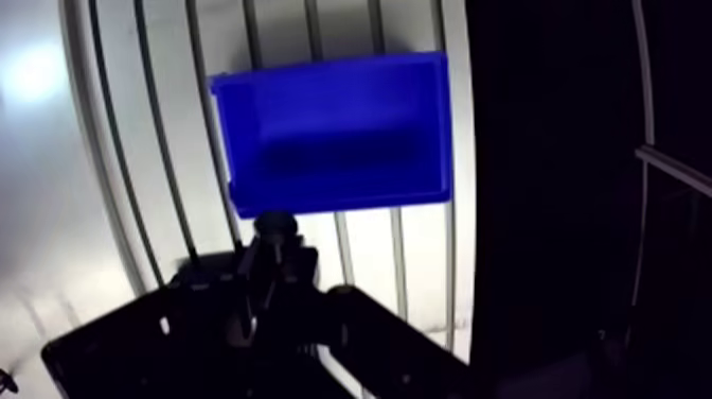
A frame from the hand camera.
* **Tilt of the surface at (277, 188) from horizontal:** 83 degrees
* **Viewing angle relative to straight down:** 21 degrees
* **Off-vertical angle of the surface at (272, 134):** 88 degrees
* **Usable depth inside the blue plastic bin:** 0.070 metres
